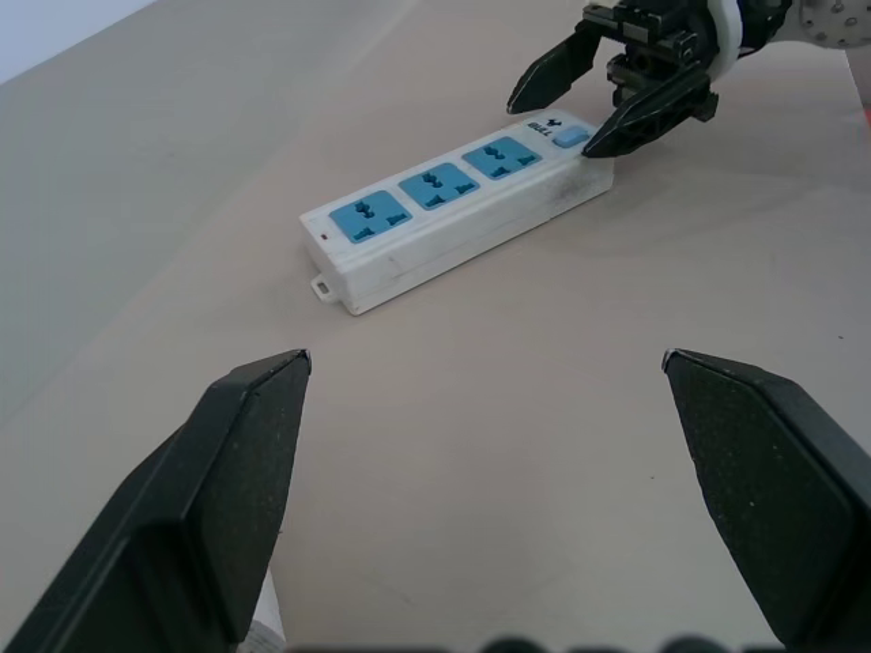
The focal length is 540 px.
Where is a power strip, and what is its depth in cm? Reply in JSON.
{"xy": [418, 223], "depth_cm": 26.7}
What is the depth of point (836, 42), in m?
0.290
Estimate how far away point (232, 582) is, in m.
0.066
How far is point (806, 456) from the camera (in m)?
0.065
